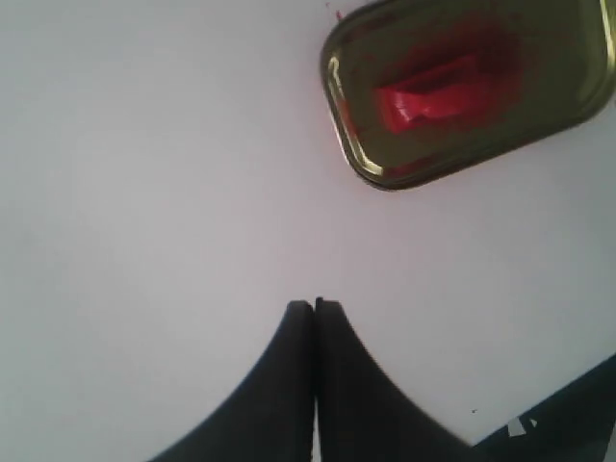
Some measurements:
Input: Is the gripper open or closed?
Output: The gripper looks closed, with its dark fingers together.
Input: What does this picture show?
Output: A dark gripper points across a plain pale surface towards a shallow, rounded metallic container with something bright red inside.
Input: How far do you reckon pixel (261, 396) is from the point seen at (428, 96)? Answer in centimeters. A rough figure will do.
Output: 18
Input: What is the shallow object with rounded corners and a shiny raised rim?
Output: It looks like a metal tray or tin.
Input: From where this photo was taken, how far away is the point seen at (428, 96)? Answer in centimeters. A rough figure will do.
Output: 22
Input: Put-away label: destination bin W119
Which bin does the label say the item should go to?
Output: The label says it should go to bin W119.
